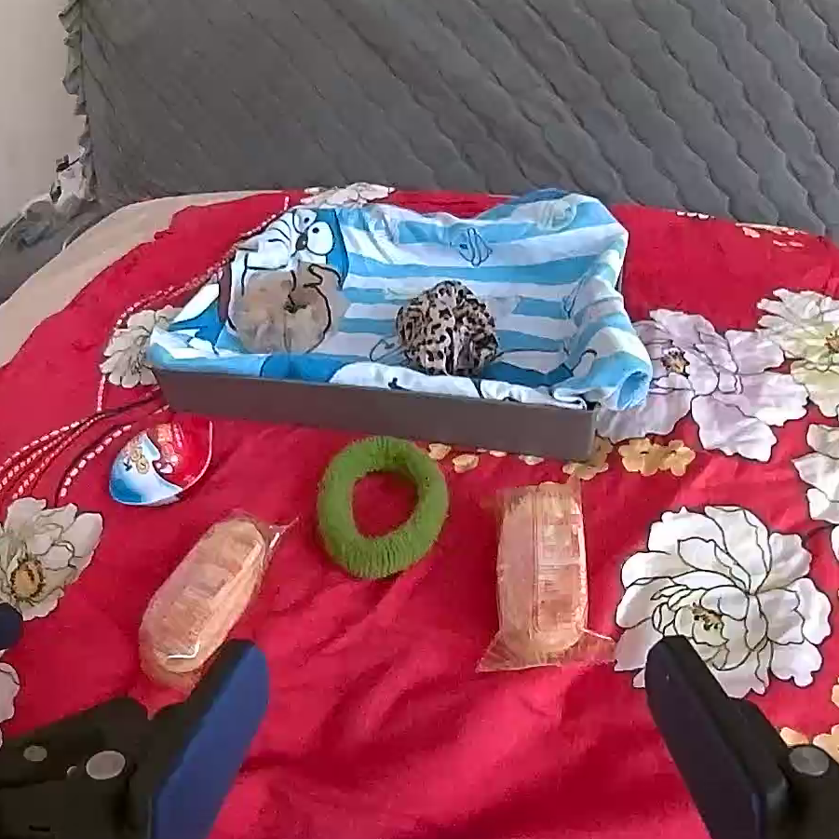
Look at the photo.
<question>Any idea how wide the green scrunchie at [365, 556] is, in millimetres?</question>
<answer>68 millimetres</answer>
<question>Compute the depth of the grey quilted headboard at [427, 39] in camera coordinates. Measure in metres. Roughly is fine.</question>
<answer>0.52 metres</answer>
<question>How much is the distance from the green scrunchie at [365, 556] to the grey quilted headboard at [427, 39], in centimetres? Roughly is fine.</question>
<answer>62 centimetres</answer>
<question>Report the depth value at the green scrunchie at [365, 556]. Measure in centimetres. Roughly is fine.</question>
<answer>26 centimetres</answer>
